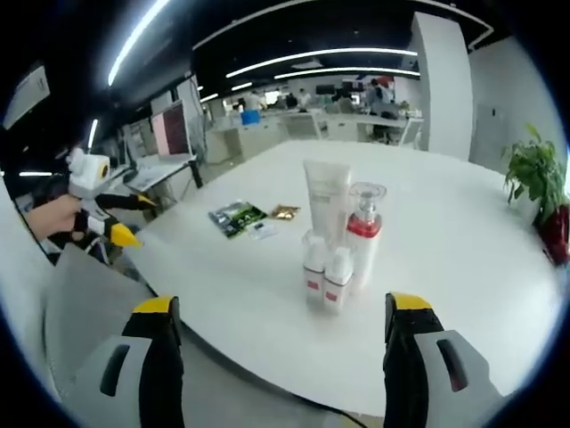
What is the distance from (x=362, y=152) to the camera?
33.56 inches

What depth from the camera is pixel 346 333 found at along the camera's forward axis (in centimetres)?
20.7

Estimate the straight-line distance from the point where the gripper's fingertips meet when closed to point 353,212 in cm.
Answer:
12.2

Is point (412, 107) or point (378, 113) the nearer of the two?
point (378, 113)

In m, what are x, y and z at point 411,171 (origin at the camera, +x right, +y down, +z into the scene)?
(0.511, -0.171, 0.607)

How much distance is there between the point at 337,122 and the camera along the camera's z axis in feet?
6.99

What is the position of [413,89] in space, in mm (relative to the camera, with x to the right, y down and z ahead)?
(3325, -3155, 3082)

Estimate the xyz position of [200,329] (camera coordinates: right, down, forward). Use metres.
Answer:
(-0.126, 0.178, 0.234)

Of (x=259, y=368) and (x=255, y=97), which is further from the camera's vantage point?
(x=255, y=97)

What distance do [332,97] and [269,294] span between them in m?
5.01

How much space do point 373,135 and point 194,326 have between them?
3.58 meters

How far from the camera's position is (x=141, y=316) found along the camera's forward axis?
2.63 inches

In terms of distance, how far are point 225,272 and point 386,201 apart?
1.408ft

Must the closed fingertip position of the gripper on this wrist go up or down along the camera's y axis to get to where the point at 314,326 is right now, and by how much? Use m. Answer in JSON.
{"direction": "down", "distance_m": 0.099}

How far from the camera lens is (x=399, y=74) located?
299.8 centimetres

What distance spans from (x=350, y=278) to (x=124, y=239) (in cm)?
29.7

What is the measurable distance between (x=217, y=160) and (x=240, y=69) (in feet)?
8.59

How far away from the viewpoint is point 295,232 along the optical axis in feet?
1.34

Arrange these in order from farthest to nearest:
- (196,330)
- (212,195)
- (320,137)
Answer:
(320,137), (212,195), (196,330)

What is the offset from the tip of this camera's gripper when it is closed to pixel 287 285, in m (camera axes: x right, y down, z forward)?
(-0.002, 0.061, 0.167)

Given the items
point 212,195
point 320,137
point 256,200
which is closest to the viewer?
point 256,200

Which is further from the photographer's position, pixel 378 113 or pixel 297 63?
pixel 297 63

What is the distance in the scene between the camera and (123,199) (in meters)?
0.26

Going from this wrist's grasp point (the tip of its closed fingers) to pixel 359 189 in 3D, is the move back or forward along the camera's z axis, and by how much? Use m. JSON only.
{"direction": "forward", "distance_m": 0.066}

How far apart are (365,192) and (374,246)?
0.07 metres

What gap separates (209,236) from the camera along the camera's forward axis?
439 millimetres

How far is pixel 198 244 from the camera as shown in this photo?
417 mm
